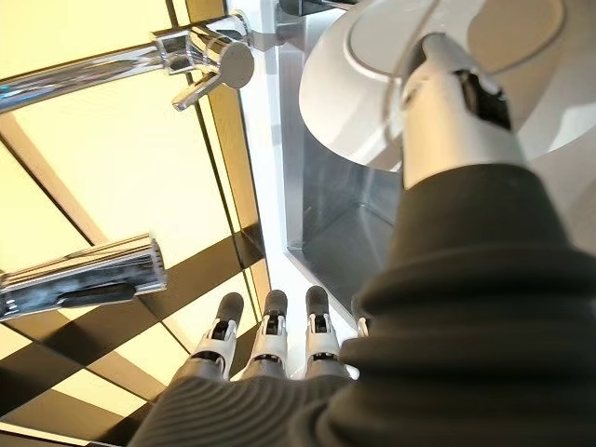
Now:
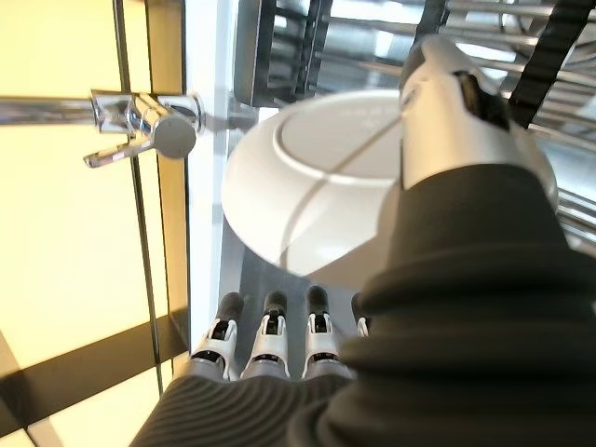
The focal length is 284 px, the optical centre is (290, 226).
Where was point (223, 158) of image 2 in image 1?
[275, 77]
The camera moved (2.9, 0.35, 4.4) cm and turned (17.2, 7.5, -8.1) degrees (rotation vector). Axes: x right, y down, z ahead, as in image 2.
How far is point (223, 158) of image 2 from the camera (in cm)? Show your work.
Match in image 1: (275, 77)
Lens distortion: small
Corrected for the turn = (275, 77) rotated by (-17.2, -7.5, 8.1) degrees = (254, 169)
Parallax in x = 254 - 223 = 31 px
Pixels from centre = 254 - 290 = -36 px
Depth = (focal length * move right - pixels from centre * move ahead) / parallax = (284 * 2.9 - (-36) * 4.4) / 31 = (823.6 - (-158.4)) / 31 = 982 / 31 = 31.7 cm
